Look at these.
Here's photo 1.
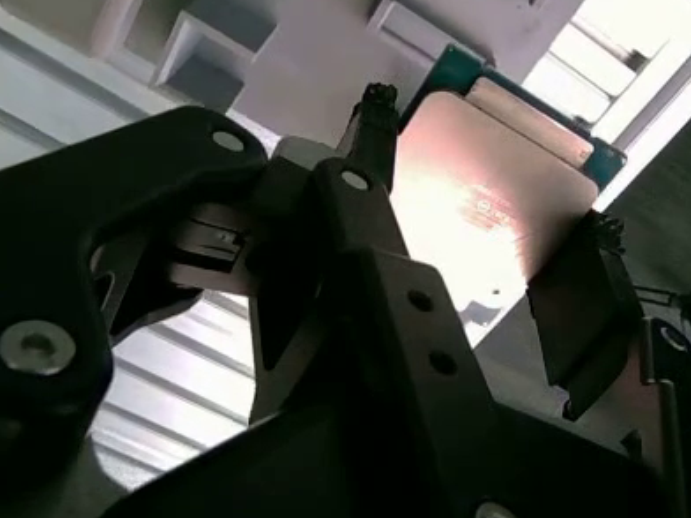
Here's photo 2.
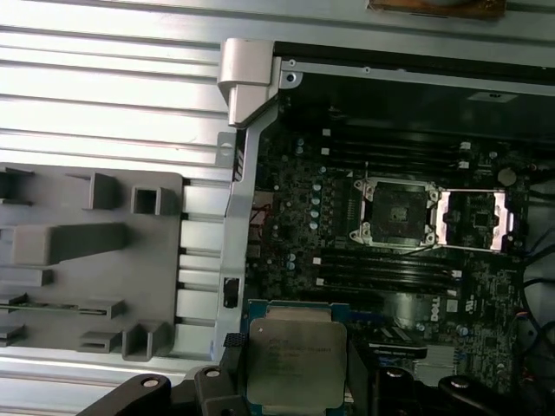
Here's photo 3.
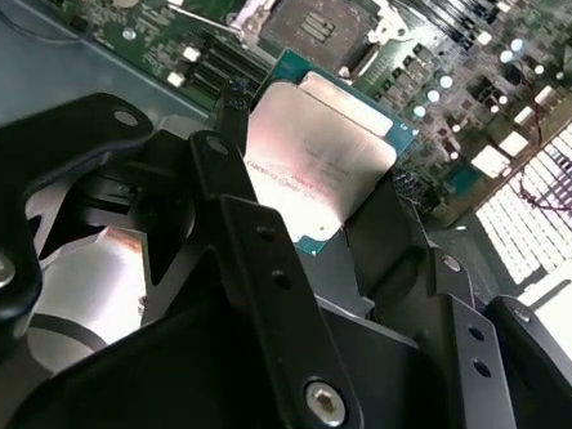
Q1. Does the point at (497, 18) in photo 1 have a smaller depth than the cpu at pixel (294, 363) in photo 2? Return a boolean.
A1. False

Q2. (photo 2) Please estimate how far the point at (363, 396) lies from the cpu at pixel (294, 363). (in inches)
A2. 1.5 in.

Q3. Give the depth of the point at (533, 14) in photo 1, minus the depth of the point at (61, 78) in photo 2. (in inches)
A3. -4.0 in.

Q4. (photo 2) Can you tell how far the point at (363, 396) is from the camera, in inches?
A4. 4.6 in.

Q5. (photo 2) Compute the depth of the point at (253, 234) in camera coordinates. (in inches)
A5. 14.1 in.

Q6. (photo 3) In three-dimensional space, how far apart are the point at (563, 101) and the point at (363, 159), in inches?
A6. 10.3 in.

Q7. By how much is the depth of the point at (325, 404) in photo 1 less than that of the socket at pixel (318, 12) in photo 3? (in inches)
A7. 9.5 in.

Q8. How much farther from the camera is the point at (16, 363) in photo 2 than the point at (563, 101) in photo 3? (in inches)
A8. 2.0 in.

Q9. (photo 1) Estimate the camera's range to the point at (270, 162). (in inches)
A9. 4.5 in.

